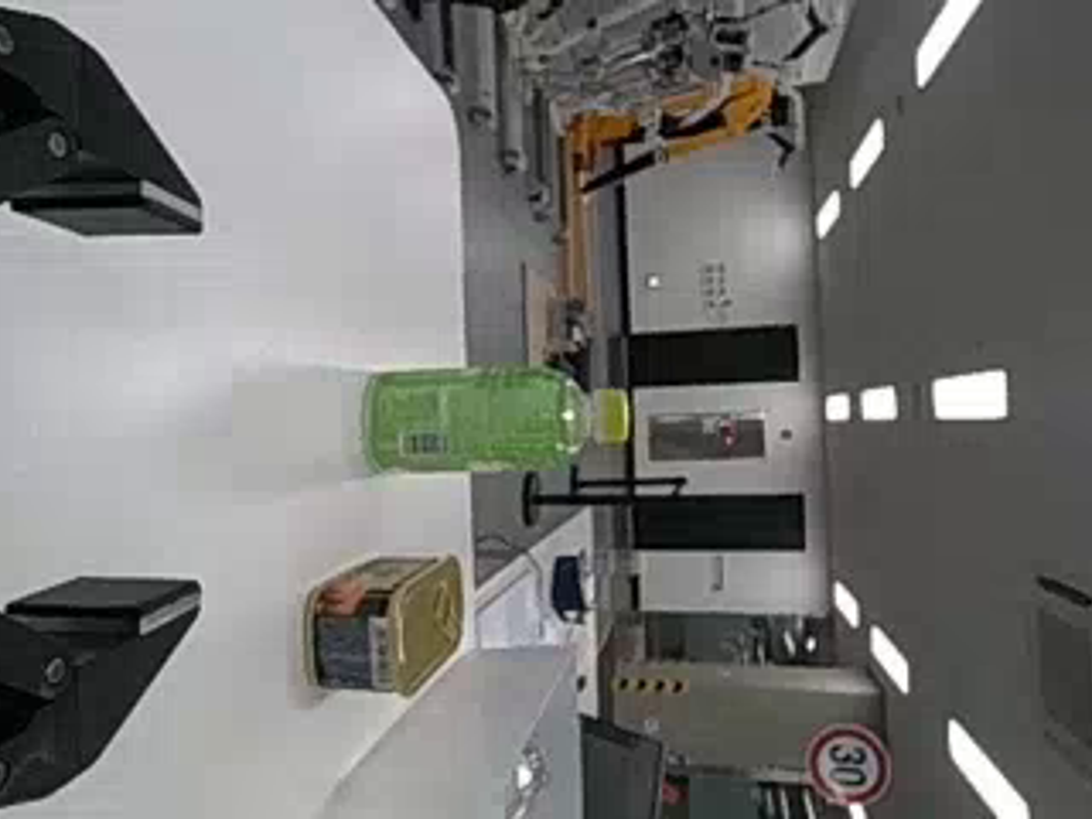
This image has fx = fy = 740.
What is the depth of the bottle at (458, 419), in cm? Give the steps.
Real size: about 15.0 cm
Opposite edges: (366, 419), (629, 419)
Size in pixels = 629 - 366 = 263 px
Distance from the camera = focal length * real size / size in pixels = 740 * 15.0 / 263 = 42.2 cm
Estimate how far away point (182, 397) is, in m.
0.278
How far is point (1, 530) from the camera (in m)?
0.203
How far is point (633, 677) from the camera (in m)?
7.804
